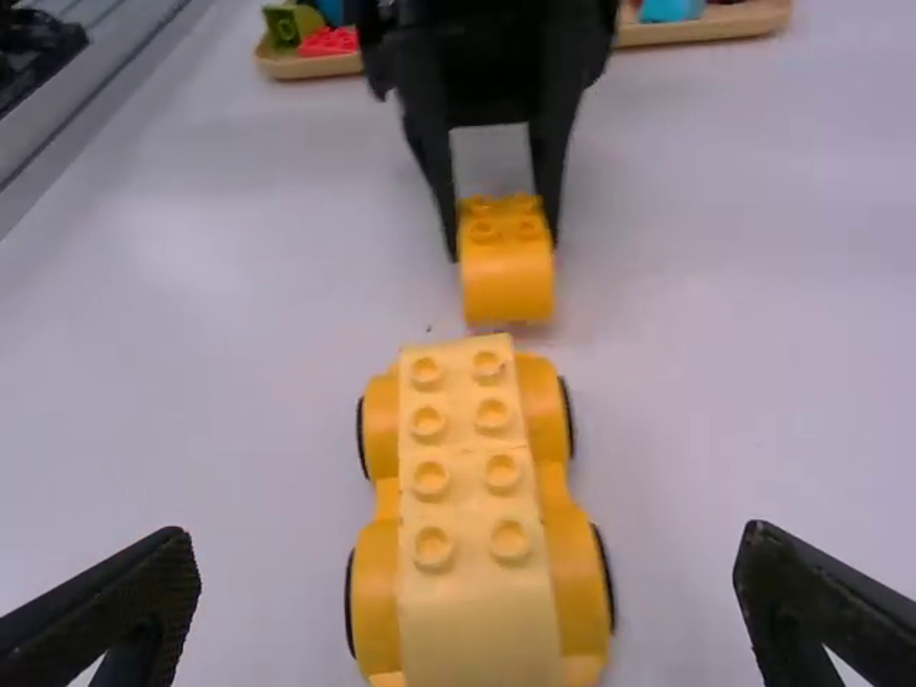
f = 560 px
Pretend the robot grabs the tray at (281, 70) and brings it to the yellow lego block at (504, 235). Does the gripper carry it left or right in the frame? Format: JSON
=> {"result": "right"}
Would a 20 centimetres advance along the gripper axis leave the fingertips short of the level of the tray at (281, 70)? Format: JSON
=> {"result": true}
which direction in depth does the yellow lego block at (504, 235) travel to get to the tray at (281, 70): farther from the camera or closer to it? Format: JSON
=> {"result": "farther"}
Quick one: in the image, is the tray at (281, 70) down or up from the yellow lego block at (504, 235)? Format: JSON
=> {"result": "up"}
